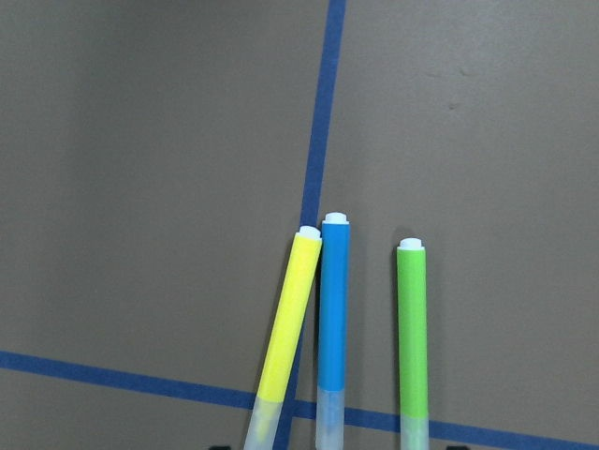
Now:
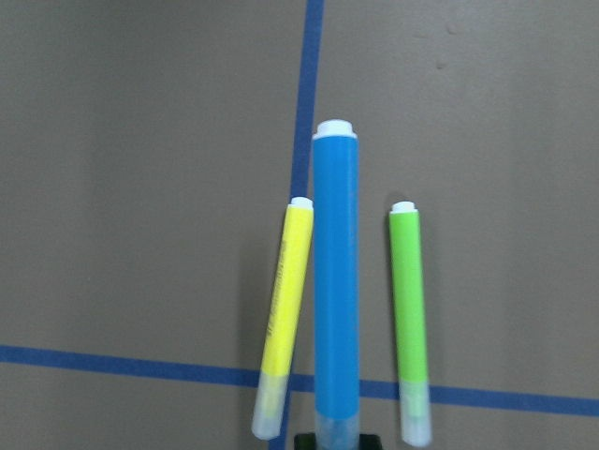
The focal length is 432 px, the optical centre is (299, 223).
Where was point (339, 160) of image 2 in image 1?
moved
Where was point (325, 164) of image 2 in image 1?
moved
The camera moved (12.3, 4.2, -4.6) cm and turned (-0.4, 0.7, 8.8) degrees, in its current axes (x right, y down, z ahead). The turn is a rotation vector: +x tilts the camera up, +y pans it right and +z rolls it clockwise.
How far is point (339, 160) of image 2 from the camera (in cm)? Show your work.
Match in image 1: it moved, so can't triangulate
Depth by eye ≈ 13.5 cm
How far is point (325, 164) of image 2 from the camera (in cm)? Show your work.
Match in image 1: it moved, so can't triangulate
Depth by eye ≈ 13.6 cm
